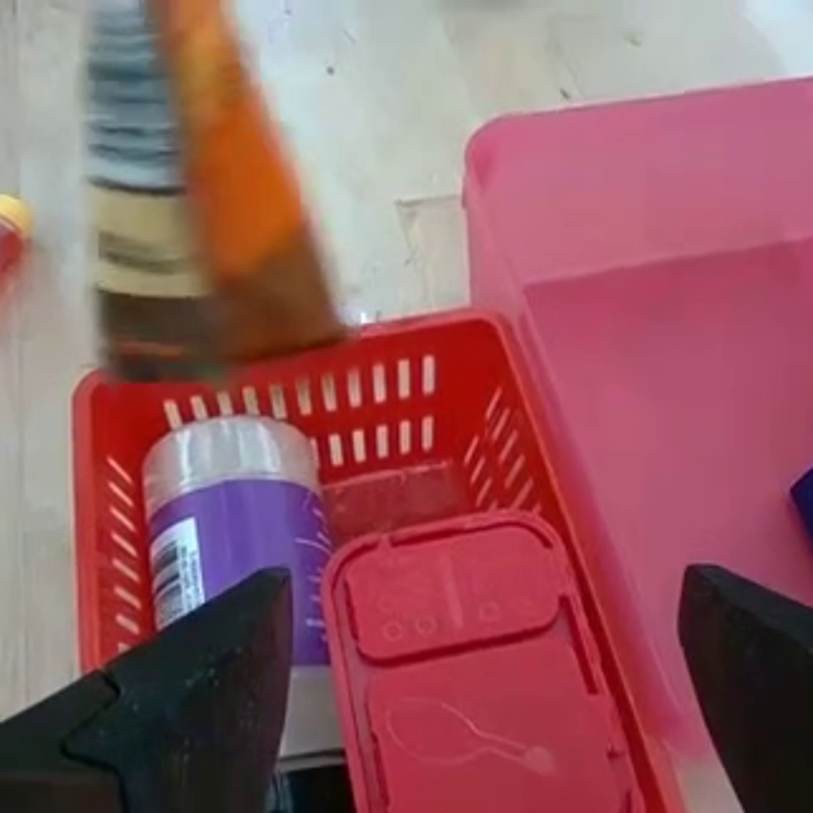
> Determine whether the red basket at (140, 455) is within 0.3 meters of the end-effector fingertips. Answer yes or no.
yes
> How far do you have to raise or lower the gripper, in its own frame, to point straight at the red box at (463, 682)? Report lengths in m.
down by 0.031 meters
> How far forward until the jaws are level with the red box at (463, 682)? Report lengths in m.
around 0.024 meters
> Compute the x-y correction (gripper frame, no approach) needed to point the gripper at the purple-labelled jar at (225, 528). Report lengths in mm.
left by 53 millimeters, then down by 28 millimeters
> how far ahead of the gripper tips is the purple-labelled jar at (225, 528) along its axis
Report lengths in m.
around 0.081 meters
